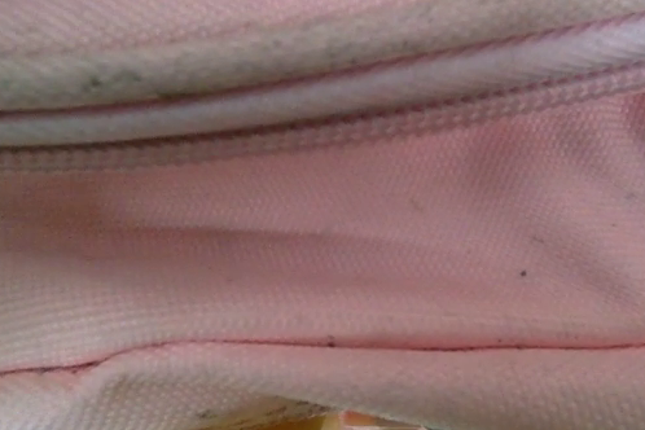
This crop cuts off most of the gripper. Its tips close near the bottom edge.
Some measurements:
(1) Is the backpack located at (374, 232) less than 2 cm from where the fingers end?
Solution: No
